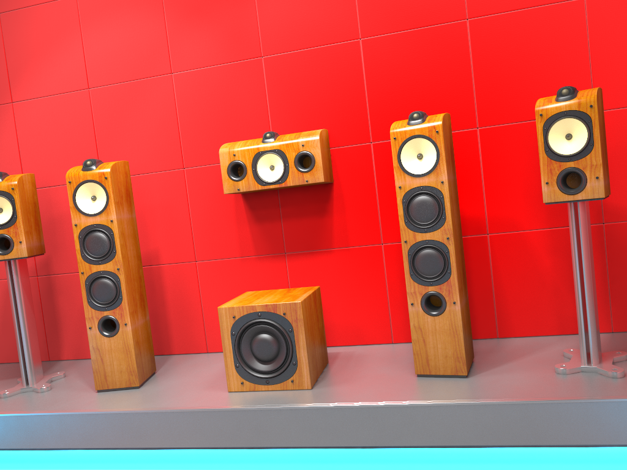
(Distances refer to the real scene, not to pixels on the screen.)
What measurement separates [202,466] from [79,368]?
3.76 ft

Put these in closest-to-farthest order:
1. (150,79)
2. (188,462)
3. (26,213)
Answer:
(188,462) → (26,213) → (150,79)

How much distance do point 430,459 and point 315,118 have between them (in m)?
1.63

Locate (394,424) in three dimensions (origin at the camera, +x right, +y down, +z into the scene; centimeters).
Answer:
(29, 67, 192)

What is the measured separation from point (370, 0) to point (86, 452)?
2464mm

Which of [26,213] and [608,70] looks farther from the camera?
[26,213]

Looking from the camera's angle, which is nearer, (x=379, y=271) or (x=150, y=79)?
(x=379, y=271)

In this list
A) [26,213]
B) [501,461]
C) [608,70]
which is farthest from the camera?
[26,213]

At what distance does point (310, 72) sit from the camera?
2685 millimetres

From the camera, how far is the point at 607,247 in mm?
2446

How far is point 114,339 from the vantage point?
7.98ft

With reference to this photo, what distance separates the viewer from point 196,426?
6.90 feet

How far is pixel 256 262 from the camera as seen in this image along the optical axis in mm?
2831

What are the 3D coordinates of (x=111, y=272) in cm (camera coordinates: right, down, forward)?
(-90, 16, 241)

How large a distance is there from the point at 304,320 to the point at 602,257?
140 cm

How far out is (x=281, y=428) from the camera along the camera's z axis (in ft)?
6.64

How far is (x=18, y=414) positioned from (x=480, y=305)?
2106 mm

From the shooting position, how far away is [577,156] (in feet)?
6.34

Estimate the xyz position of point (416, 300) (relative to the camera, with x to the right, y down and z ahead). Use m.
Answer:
(0.41, 0.26, 2.15)

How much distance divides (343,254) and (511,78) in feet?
3.73

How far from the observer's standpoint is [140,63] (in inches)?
114

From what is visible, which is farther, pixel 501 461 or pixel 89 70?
pixel 89 70

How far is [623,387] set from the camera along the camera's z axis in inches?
72.7
